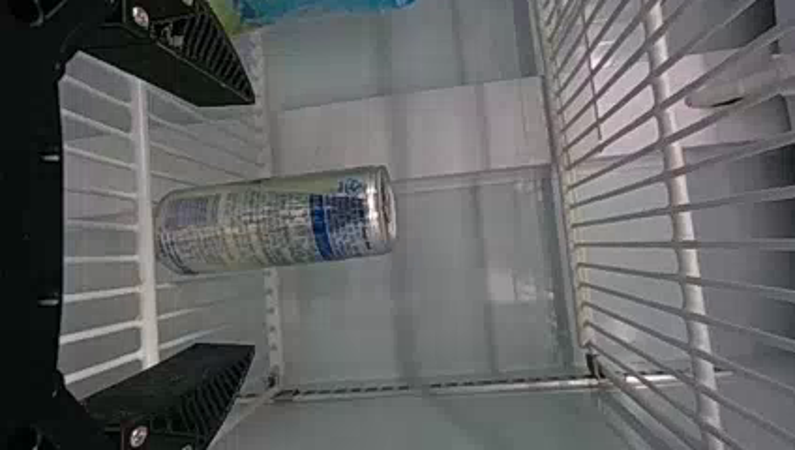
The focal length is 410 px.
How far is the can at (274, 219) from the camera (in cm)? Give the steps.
Real size ≈ 4.8 cm
Opposite edges: (270, 179), (280, 265)
Apparent size = sqrt((280 - 270)^2 + (265 - 179)^2) = 87 px
Distance = focal length * real size / apparent size = 410 * 4.8 / 87 = 22.6 cm
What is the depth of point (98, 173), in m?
0.411
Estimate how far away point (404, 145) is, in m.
0.389
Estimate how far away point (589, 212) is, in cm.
36.2
